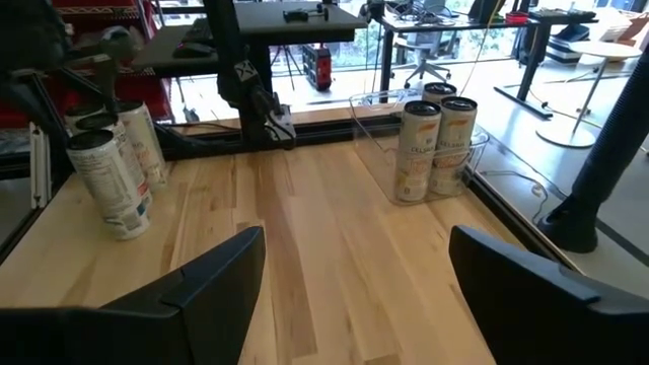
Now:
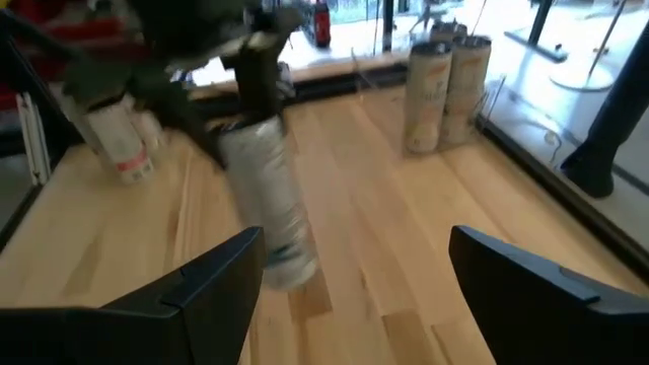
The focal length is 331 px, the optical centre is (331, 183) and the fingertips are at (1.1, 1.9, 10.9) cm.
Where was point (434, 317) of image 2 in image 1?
[415, 362]
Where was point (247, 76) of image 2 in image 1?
[250, 116]
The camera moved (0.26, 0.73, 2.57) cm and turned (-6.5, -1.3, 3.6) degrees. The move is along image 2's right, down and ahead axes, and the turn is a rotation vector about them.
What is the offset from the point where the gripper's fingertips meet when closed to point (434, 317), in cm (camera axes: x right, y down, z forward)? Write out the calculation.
Match in image 1: (415, 362)
Lens distortion: small
Corrected for the turn = (415, 362) rotated by (6.5, 1.3, -3.6) degrees = (428, 312)
Shift in x = 428 - 434 = -6 px, too small to triangulate
Estimated depth ≈ 33.2 cm
Right of the camera ≈ 10.4 cm
Down from the camera ≈ 13.6 cm
Offset = (right, down, depth) - fingertips = (10.4, 13.6, 33.2) - (1.1, 1.9, 10.9) = (9.3, 11.7, 22.3) cm
Between the fingers? no
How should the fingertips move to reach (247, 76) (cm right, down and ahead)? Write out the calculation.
Match in image 1: (250, 116)
Lens distortion: small
Corrected for the turn = (250, 116) rotated by (6.5, 1.3, -3.6) degrees = (250, 82)
Shift in y = 82 - 76 = 6 px, too small to triangulate
Estimated depth ≈ 26.6 cm
Right of the camera = (x - centre x) * depth / focal length = (247 - 331) * 26.6 / 331 = -6.8 cm
Down from the camera = (y - centre y) * depth / focal length = (76 - 183) * 26.6 / 331 = -8.6 cm
Offset = (right, down, depth) - fingertips = (-6.8, -8.6, 26.6) - (1.1, 1.9, 10.9) = (-7.9, -10.5, 15.7) cm
Between the fingers? no
